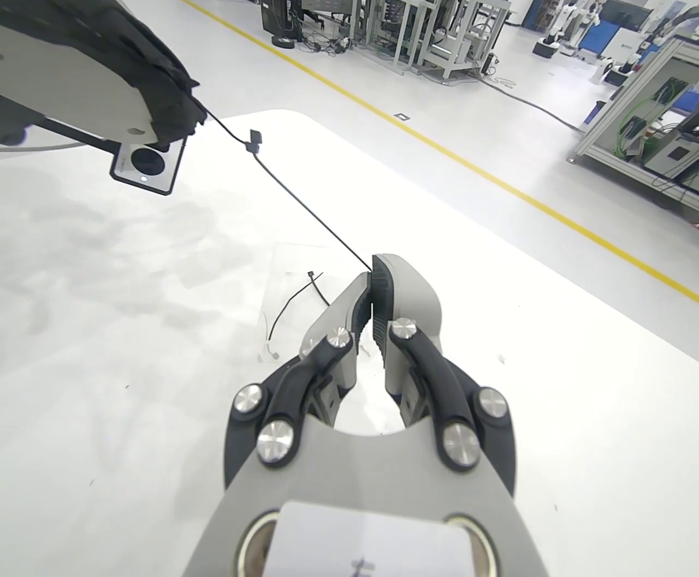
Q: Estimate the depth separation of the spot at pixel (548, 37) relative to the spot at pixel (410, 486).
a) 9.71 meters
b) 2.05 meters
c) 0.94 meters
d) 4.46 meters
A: d) 4.46 meters
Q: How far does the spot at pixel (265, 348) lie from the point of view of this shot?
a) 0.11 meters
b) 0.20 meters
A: b) 0.20 meters
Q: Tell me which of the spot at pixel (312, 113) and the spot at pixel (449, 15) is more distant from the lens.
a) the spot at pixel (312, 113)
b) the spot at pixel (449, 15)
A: b) the spot at pixel (449, 15)
